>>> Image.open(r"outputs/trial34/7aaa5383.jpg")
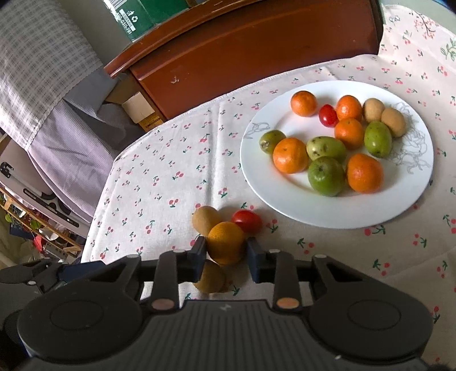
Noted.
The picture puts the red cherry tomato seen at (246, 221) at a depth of 16.9 centimeters.
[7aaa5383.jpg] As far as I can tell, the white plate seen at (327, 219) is 14.1 centimeters from the camera.
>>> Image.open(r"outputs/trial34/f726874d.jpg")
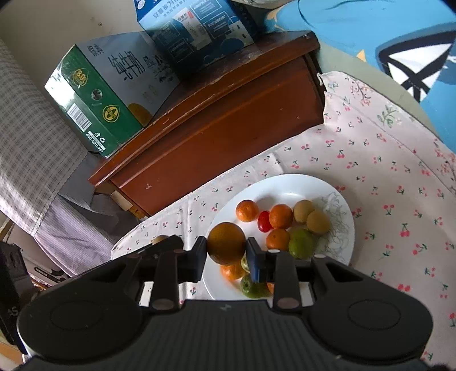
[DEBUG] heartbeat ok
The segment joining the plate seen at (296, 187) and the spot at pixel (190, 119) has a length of 19.6 centimeters.
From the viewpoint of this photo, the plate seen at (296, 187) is 28.3 centimeters away.
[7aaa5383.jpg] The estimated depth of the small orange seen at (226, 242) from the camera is 13.4 centimeters.
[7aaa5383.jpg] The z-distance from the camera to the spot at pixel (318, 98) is 22.7 centimeters.
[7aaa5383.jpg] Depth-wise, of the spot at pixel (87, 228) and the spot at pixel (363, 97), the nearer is the spot at pixel (363, 97).
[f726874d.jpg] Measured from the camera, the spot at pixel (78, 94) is 26.0 centimeters away.
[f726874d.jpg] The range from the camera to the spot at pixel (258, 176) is 35.7 centimeters.
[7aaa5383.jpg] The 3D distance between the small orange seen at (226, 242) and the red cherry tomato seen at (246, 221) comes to 4.0 centimeters.
